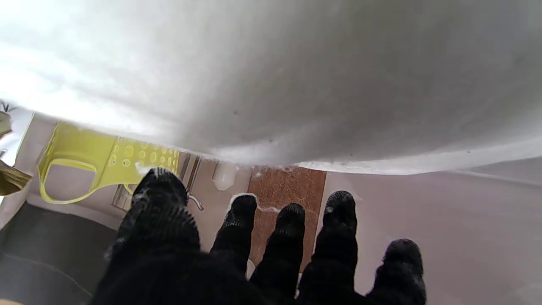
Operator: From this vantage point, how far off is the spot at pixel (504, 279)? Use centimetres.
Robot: 33.8
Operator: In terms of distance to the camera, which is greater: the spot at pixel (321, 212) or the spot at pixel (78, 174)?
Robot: spot at pixel (78, 174)
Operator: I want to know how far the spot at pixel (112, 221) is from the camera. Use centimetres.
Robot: 64.8
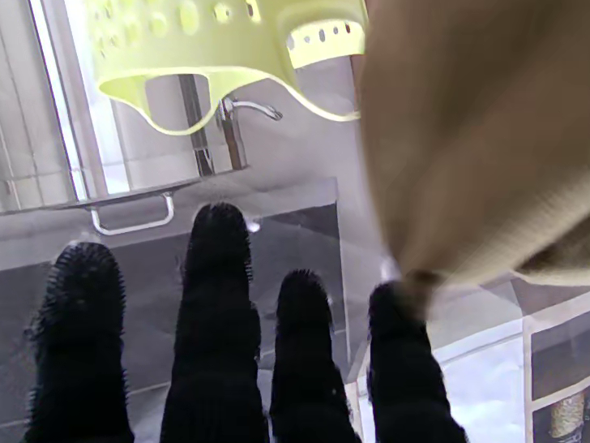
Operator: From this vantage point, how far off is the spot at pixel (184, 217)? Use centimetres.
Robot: 52.4
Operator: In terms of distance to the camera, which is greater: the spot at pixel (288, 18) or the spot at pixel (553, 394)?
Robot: spot at pixel (553, 394)
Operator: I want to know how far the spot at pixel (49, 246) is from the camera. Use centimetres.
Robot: 49.8
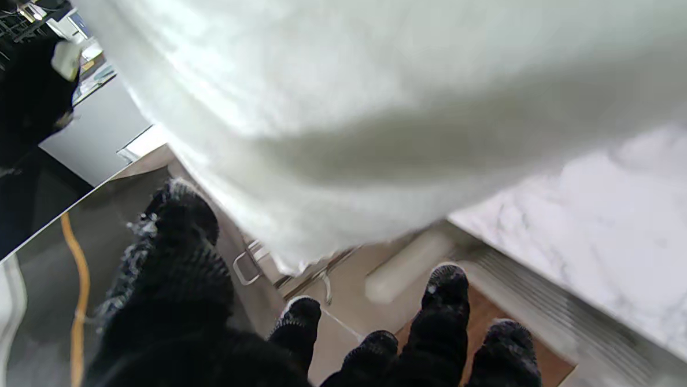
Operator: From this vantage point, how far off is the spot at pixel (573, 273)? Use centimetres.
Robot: 33.9
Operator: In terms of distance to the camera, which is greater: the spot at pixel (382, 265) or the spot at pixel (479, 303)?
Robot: spot at pixel (382, 265)
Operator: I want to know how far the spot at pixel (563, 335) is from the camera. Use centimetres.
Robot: 36.6
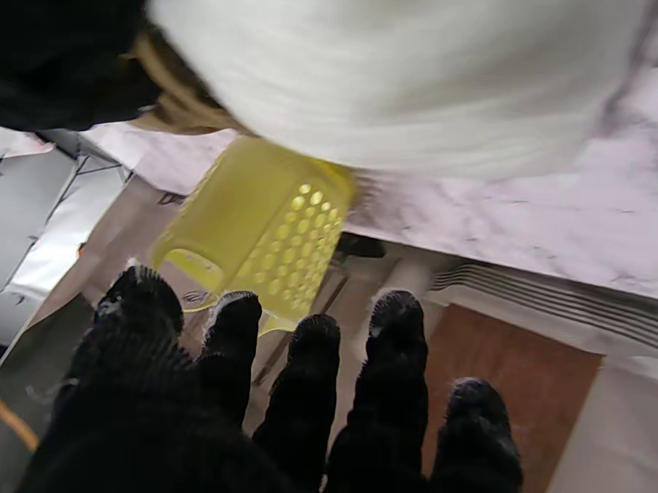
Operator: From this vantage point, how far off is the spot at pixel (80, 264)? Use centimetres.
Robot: 94.7
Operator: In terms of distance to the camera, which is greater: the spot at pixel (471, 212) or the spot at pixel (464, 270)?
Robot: spot at pixel (464, 270)
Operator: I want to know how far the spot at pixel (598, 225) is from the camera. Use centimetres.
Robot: 34.5
